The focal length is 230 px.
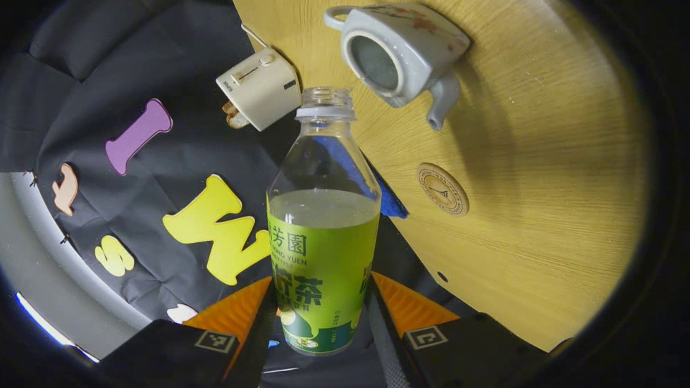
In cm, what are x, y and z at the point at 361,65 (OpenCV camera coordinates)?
(1.3, -9.5, 12.6)

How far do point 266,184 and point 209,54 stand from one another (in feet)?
1.702

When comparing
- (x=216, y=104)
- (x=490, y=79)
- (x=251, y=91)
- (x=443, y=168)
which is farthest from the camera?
(x=216, y=104)

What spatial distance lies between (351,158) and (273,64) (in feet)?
1.203

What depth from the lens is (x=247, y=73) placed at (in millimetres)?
327

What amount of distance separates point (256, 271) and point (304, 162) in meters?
0.662

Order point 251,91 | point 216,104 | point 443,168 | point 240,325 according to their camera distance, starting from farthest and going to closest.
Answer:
point 216,104
point 251,91
point 443,168
point 240,325

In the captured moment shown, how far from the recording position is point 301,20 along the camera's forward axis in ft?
0.717

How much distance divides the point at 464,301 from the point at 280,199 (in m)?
0.842

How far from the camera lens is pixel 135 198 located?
0.507 meters

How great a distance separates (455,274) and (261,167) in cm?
62.4

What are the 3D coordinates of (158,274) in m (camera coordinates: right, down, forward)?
(-0.683, 0.362, 0.581)

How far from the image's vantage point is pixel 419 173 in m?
0.345

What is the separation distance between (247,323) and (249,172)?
542 mm

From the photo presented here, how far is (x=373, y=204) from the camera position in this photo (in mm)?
104

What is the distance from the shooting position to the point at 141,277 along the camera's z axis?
0.564 metres

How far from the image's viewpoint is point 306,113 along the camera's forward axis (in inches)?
3.81

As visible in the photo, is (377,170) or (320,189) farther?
(377,170)

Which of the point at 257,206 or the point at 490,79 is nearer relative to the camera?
the point at 490,79

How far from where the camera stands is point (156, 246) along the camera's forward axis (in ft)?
1.845

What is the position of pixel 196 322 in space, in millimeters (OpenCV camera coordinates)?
(-65, 69, 70)

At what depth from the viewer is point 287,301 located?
0.351 feet

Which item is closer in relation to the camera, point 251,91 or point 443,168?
point 443,168
